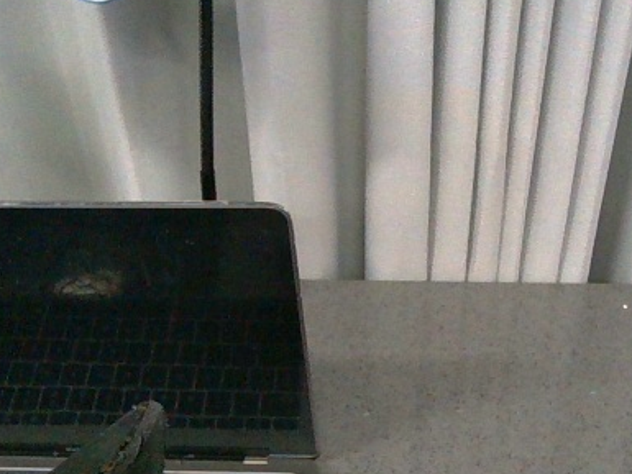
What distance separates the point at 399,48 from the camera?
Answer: 51.4 cm, roughly.
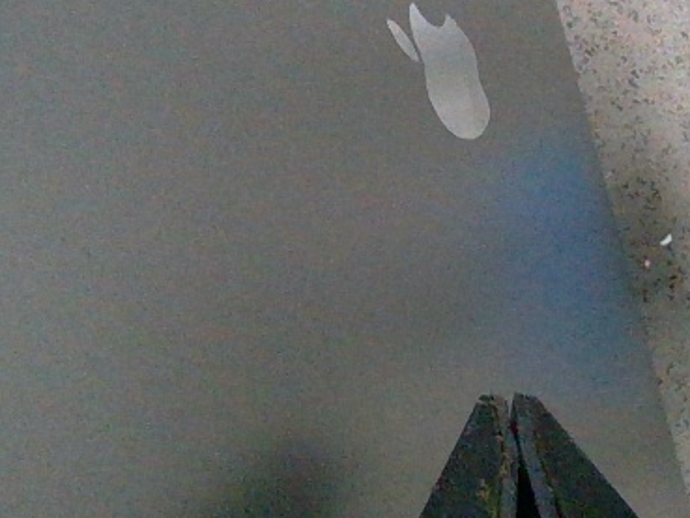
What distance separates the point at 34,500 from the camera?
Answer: 8.7 cm, roughly.
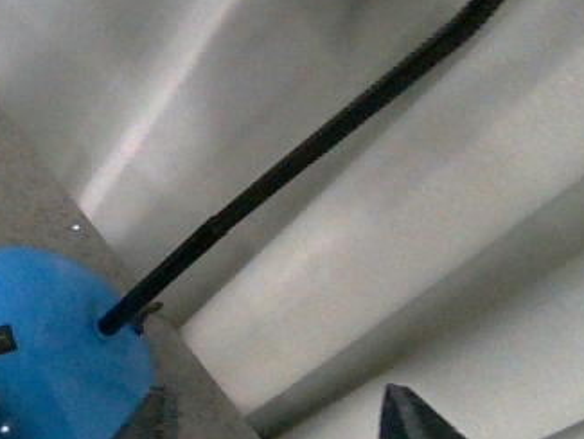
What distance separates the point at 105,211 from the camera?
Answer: 48.0 cm, roughly.
